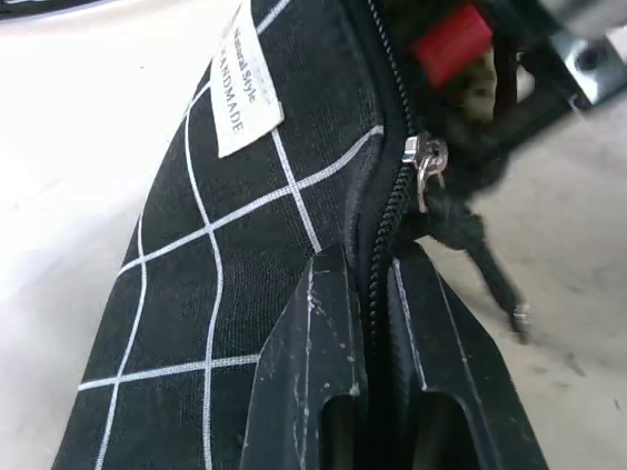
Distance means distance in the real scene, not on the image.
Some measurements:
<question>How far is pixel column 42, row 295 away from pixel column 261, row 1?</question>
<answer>Measured point to point, pixel column 42, row 295 and pixel column 261, row 1 are 13.4 cm apart.</answer>
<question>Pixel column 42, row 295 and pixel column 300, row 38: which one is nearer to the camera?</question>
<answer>In this photo, of pixel column 42, row 295 and pixel column 300, row 38, the one closer to the camera is pixel column 300, row 38.</answer>
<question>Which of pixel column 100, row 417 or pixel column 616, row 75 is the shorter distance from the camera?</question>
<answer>Of the two, pixel column 100, row 417 and pixel column 616, row 75, the one nearest the camera is pixel column 616, row 75.</answer>
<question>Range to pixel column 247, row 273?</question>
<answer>Seen from the camera, pixel column 247, row 273 lies at a depth of 12.0 cm.</answer>
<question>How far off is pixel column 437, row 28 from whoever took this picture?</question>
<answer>Pixel column 437, row 28 lies at roughly 10.6 cm from the camera.</answer>
